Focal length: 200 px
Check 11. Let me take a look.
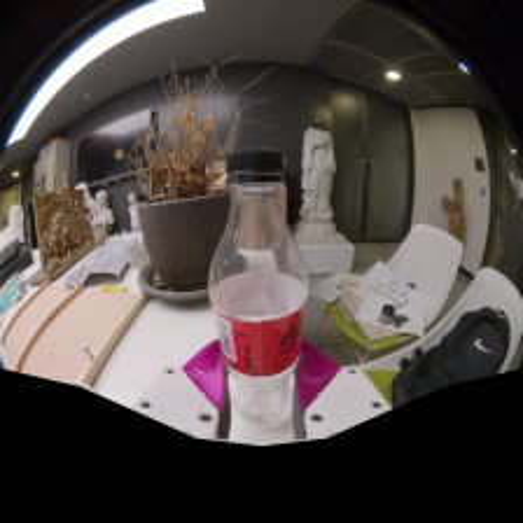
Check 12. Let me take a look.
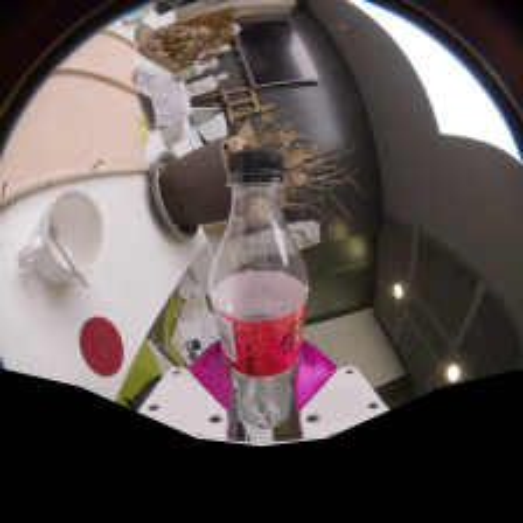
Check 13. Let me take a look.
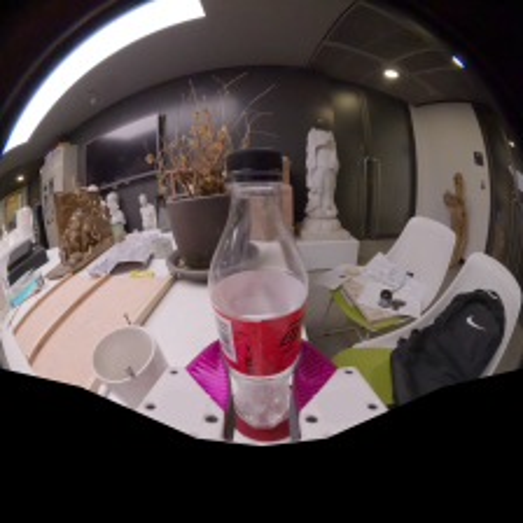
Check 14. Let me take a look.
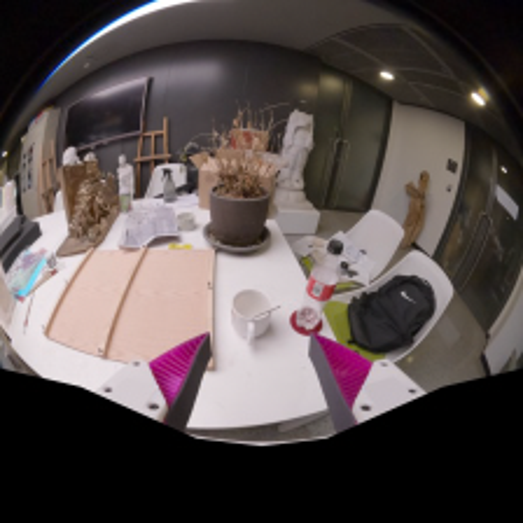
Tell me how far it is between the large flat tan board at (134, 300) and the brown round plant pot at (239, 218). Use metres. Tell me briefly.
Somewhere around 0.42 m.
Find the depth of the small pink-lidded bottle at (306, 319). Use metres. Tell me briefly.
Around 0.47 m.
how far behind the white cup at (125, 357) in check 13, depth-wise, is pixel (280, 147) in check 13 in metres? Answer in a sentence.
It's 2.10 m deeper.
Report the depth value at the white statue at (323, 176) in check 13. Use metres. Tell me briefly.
Looks like 1.97 m.
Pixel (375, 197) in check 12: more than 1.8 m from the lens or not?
yes
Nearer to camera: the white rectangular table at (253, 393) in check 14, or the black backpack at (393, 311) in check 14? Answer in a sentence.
The closer one is the white rectangular table.
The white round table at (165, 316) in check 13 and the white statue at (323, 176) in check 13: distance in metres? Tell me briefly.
Around 2.08 m.
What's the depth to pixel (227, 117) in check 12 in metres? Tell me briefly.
Estimated at 1.97 m.
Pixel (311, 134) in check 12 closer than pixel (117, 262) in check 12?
no
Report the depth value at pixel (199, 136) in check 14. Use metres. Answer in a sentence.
It's roughly 2.15 m from the lens.
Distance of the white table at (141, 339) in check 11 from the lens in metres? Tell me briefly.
Approximately 0.28 m.
